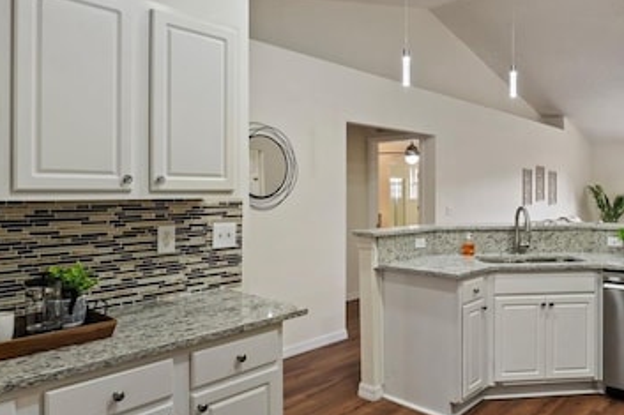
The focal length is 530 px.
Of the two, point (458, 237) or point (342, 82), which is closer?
point (458, 237)

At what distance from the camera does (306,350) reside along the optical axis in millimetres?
4496

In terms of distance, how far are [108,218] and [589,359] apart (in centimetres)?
283

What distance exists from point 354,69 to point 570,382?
10.7 ft

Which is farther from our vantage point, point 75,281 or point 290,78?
point 290,78

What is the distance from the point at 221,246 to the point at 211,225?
0.39 ft

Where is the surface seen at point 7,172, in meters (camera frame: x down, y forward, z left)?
(-0.11, 1.82, 0.92)

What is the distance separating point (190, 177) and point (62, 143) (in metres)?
0.46

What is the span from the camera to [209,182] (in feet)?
7.50

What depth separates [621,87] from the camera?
683cm

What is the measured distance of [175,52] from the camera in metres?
2.16

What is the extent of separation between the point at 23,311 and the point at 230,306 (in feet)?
2.29

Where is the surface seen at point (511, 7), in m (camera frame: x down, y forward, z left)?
(-2.21, 5.54, -2.21)

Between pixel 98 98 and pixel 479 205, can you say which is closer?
pixel 98 98

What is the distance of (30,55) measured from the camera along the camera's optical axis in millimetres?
1842

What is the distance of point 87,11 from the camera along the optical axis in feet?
6.40

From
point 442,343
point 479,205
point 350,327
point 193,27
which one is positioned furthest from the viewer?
point 479,205

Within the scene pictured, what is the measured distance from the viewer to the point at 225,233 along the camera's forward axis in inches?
105

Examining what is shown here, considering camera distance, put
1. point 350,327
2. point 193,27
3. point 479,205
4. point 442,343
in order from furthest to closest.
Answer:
point 479,205 > point 350,327 > point 442,343 > point 193,27

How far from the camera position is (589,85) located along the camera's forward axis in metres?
7.02

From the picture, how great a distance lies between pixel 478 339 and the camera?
3114mm

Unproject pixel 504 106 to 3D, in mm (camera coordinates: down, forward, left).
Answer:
(-1497, 7484, -2862)

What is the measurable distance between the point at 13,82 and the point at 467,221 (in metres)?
5.51
